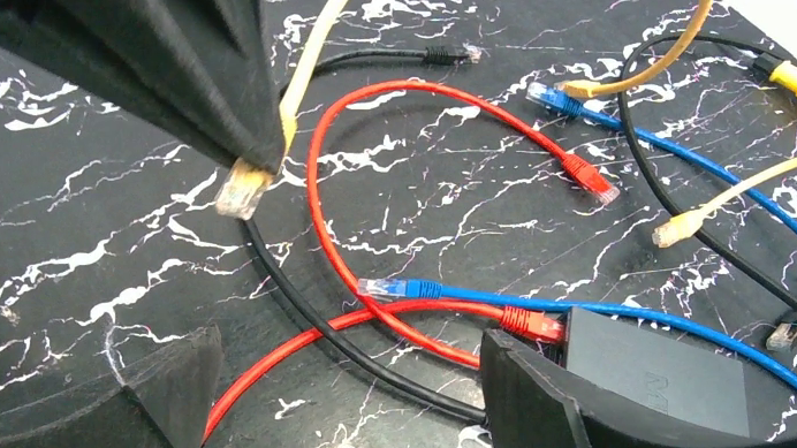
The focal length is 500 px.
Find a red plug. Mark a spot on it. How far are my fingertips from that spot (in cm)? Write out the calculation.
Where the fingertips would meet: at (346, 340), depth: about 14.9 cm
Red plug: at (581, 169), depth: about 33.8 cm
Forward = object depth - fingertip depth = 33.8 - 14.9 = 18.9 cm
Right of the fingertips: about 14.9 cm
Down from the fingertips: about -9.3 cm
Distance = sqrt(forward^2 + right^2 + down^2) = sqrt(18.9^2 + 14.9^2 + (-9.3)^2) = 25.8 cm
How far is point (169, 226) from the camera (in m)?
0.281
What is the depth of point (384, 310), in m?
0.264
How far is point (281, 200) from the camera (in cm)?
30.1
